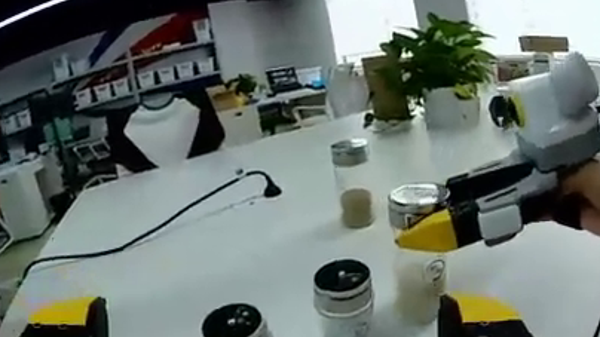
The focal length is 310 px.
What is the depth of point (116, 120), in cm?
113.4
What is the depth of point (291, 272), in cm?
37.3
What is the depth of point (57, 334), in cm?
6.9
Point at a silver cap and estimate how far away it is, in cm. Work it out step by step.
Position in the image: (349, 152)
Edges: (331, 152), (369, 152)
Size in pixels = 369 - 331 = 38 px
True size ≈ 5.2 cm
Depth = focal length · true size / size in pixels = 310 · 5.2 / 38 = 42.4 cm
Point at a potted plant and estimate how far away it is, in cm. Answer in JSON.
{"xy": [438, 66], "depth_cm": 83.2}
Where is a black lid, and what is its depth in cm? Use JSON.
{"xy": [230, 322], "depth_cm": 18.7}
